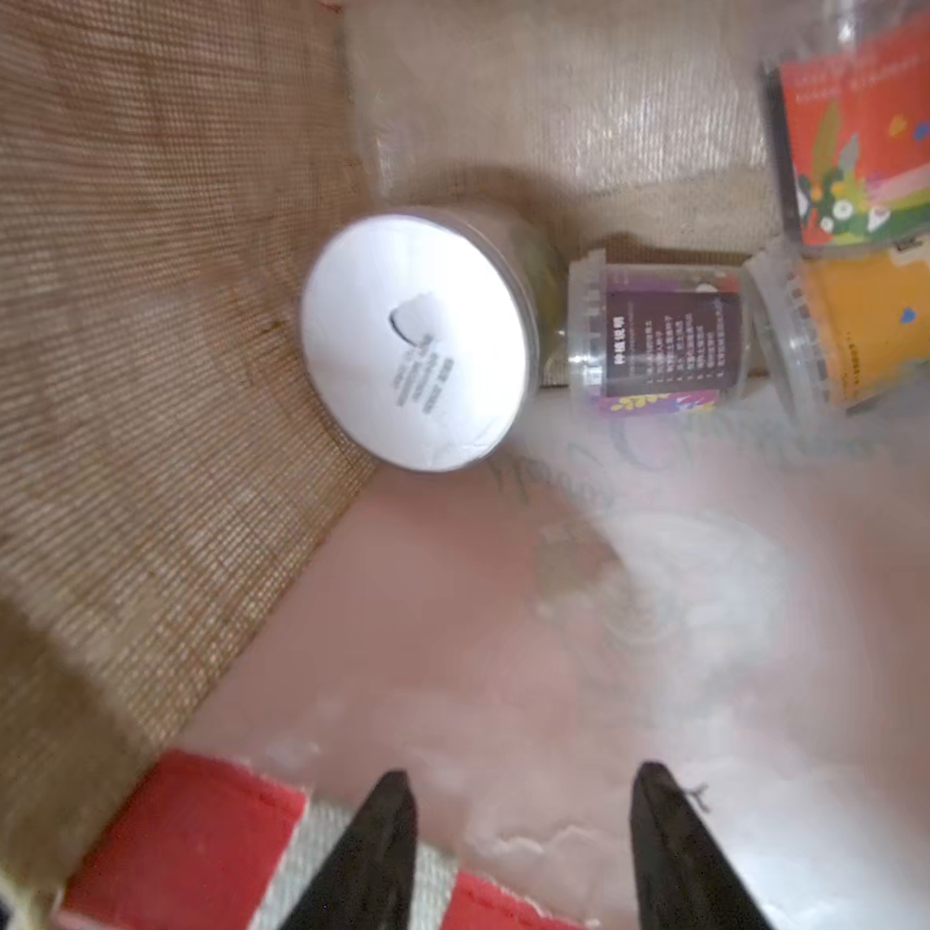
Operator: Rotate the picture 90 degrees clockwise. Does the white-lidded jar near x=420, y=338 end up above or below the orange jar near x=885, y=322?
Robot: Above.
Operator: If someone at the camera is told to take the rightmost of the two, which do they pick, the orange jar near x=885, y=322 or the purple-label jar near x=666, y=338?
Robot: The orange jar.
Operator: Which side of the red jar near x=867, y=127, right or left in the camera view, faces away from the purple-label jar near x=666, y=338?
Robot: Right.
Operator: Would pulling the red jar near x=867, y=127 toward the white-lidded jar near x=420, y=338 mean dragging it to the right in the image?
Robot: No.
